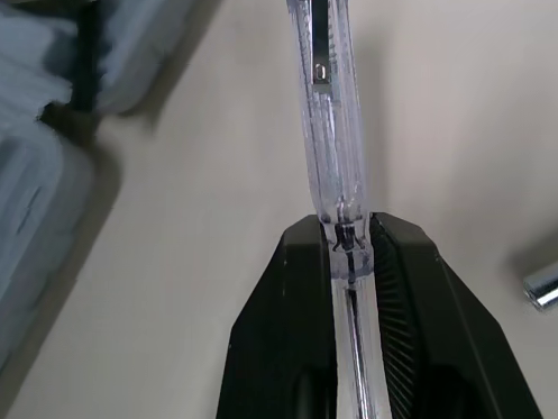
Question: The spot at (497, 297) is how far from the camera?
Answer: ~10.4 cm.

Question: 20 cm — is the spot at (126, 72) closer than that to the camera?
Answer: Yes.

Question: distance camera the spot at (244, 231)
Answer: ~12.5 cm.

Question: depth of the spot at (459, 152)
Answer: ~11.0 cm.

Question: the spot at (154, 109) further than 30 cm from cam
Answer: No.

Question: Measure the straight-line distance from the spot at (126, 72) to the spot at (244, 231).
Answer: ~5.8 cm.

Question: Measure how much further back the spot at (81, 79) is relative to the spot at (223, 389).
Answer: ~6.7 cm.

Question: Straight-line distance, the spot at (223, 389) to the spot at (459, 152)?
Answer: ~8.5 cm.

